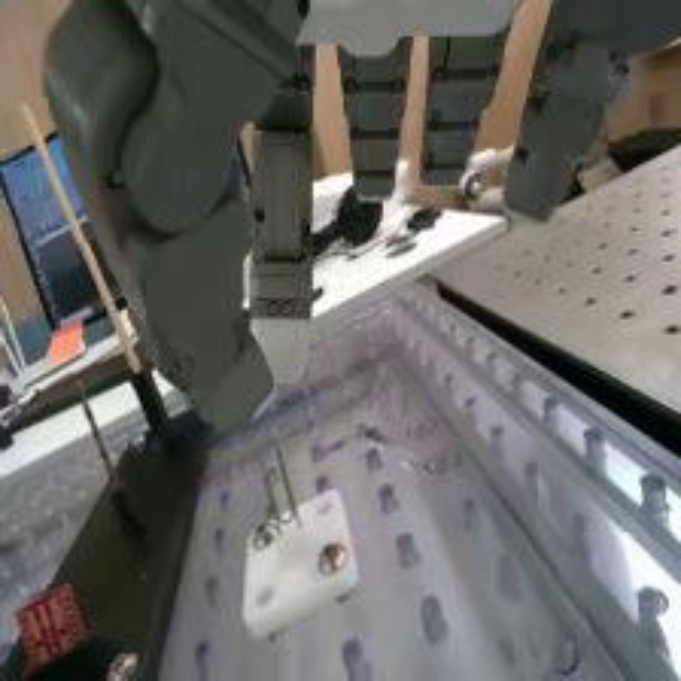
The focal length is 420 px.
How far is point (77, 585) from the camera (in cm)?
18.4
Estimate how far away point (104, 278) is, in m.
0.953
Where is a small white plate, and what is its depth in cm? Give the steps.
Pixel: (299, 585)
Endpoints: (244, 590), (350, 537)
Size in pixels = sqrt((350 - 244)^2 + (590 - 537)^2) = 119 px
Actual size: about 3.9 cm
Distance from the camera = focal length * actual size / size in pixels = 420 * 3.9 / 119 = 13.8 cm
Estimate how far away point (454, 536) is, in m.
0.139
